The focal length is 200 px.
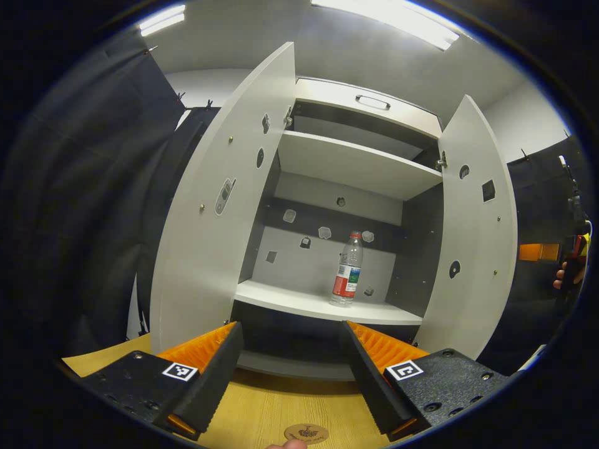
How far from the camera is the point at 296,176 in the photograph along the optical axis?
2.329ft

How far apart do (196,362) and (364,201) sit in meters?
0.720

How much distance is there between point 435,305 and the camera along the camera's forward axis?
0.353 meters

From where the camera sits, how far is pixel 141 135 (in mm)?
599

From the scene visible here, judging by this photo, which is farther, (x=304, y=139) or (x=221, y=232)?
(x=304, y=139)

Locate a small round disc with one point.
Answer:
(306, 432)

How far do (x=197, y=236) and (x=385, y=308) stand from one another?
561 millimetres

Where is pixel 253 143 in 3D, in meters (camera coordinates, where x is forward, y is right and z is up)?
(0.281, -0.071, 0.145)

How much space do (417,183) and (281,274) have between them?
553 millimetres

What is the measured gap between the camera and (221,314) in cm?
31.1

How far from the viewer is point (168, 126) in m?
0.795

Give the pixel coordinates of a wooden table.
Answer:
[268, 408]

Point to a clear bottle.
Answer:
(347, 270)

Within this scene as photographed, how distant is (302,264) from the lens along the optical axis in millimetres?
659

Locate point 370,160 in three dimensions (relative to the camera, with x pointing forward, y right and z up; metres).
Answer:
(0.484, 0.192, 0.194)

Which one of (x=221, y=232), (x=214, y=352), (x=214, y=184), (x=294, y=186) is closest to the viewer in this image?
(x=214, y=352)

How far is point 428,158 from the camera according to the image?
504 mm

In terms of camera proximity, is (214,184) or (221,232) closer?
(214,184)

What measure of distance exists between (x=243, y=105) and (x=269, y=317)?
67.1 centimetres

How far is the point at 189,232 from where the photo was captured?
0.177 m
